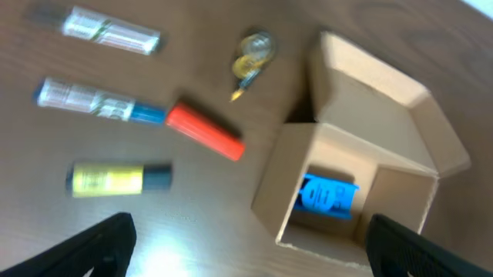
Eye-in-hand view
Input: Would swinging the camera left bring the yellow marker at 115,178 closer to the middle of the image?
Output: yes
Input: If a wiper moved rightward across the whole photo, which would it pass later, the yellow marker at 115,178 or the red marker at 205,131?
Output: the red marker
